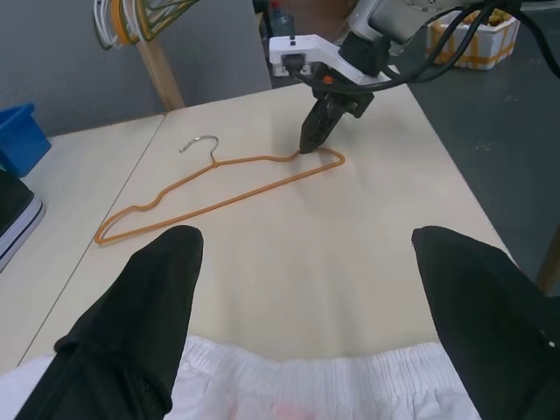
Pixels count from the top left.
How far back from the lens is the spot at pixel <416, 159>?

roughly 354 millimeters

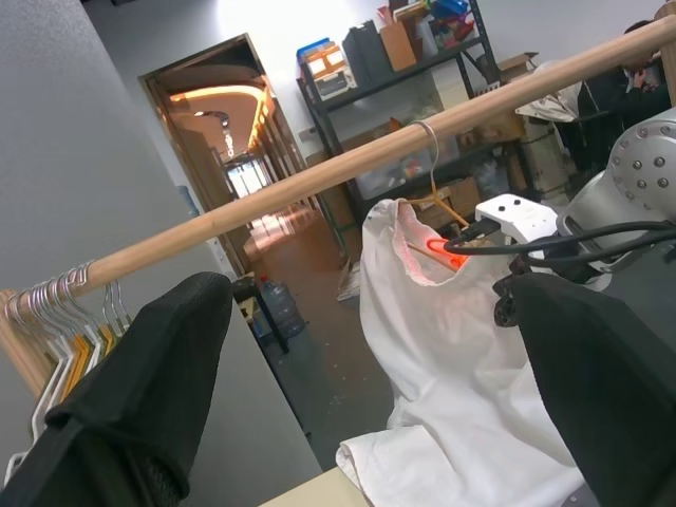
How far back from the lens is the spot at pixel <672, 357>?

roughly 63 millimeters

